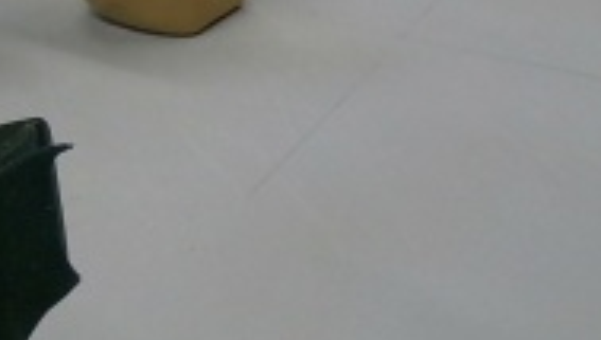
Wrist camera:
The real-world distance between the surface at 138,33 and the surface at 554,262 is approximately 22.7 centimetres.
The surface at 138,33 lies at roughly 34.1 centimetres from the camera.
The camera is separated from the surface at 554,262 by 20.8 centimetres.
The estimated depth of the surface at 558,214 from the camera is 22.4 centimetres.
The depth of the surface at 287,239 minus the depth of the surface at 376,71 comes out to -8.3 centimetres.
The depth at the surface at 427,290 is 20.1 centimetres.
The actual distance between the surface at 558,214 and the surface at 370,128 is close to 7.8 centimetres.
